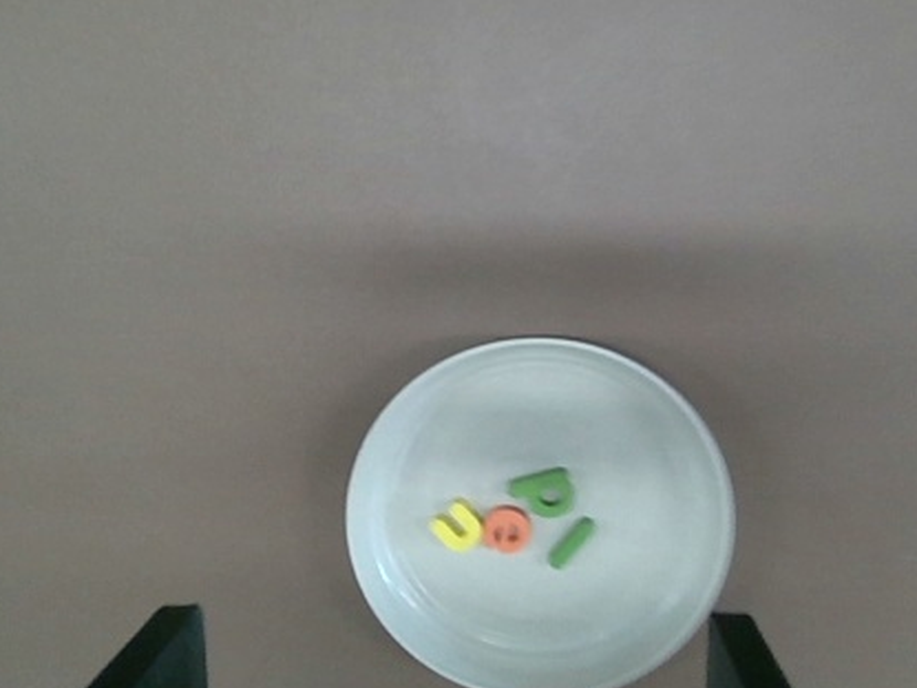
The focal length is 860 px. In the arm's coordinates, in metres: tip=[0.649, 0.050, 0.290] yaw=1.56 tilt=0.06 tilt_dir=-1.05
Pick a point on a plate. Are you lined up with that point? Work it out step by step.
Plate: pixel (511, 624)
Where the gripper would land: (521, 356)
Gap right in the picture ≈ -0.006 m
Gap up in the picture ≈ -0.152 m
Picture right, in the arm's axes = (cos(yaw), sin(yaw)) = (cos(1.56), sin(1.56)) = (0.011, 1.000)
Picture up, in the arm's axes = (-sin(yaw), cos(yaw)) = (-1.000, 0.011)
Move = gap right × picture right + gap up × picture up = -0.006 × (0.011, 1.000) + (-0.152) × (-1.000, 0.011) = (0.152, -0.008) m
New position = tip + move = (0.649, 0.050) + (0.152, -0.008) = (0.801, 0.042) m
Length of the move = √(0.152² + (-0.008)²) = 0.152 m
Lined up (within 0.02 m)? 0.152 ≥ 0.02, so no
